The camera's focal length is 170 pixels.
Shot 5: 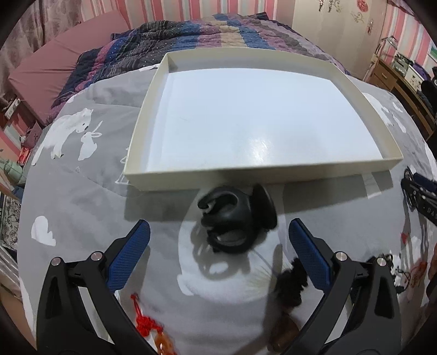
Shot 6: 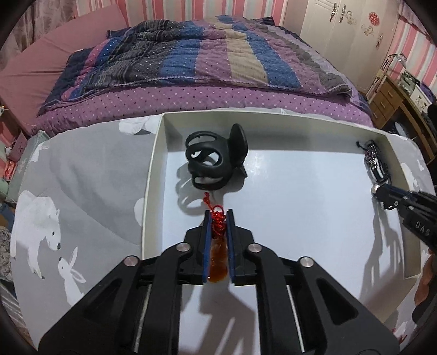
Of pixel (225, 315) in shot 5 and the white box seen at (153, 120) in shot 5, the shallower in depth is pixel (225, 315) in shot 5.
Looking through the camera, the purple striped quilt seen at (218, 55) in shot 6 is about 734 mm away.
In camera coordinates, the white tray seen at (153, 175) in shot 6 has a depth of 119 mm.
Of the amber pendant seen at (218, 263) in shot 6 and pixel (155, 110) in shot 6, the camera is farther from pixel (155, 110) in shot 6.
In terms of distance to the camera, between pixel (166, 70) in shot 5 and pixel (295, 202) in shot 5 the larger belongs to pixel (166, 70) in shot 5.
